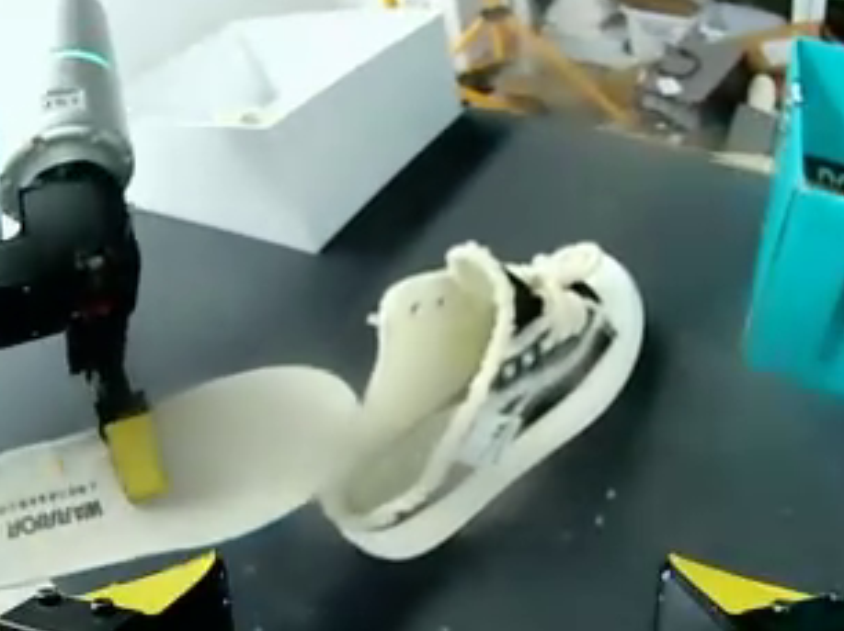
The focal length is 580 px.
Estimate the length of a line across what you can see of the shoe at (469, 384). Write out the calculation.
Actual span ~ 13.7 cm
Edges: (392, 287), (533, 464)
Span in pixels = sqrt((533 - 392)**2 + (464 - 287)**2) = 226 px
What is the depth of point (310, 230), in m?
0.525
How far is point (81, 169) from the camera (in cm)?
27.3
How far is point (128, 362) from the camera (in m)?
0.494
